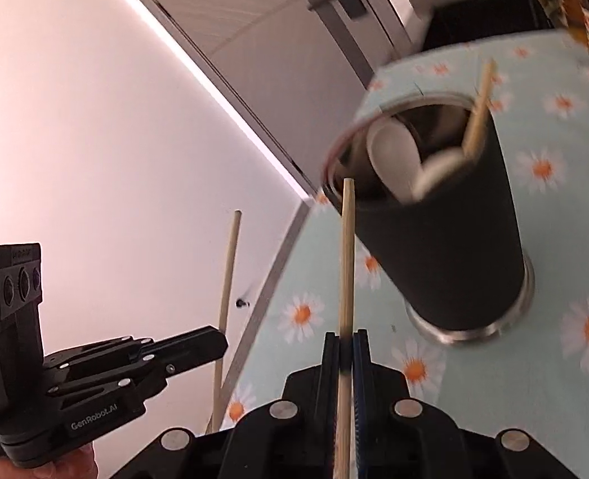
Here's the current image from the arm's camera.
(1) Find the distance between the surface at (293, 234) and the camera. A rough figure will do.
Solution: 78 inches.
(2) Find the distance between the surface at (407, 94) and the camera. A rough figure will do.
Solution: 21 inches.
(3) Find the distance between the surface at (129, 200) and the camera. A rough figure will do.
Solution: 52 inches.
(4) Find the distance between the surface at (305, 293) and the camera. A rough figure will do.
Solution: 16 inches.
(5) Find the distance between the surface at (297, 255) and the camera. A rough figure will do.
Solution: 18 inches.
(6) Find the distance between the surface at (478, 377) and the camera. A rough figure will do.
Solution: 9 inches.
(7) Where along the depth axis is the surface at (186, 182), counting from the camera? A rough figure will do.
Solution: 60 inches.
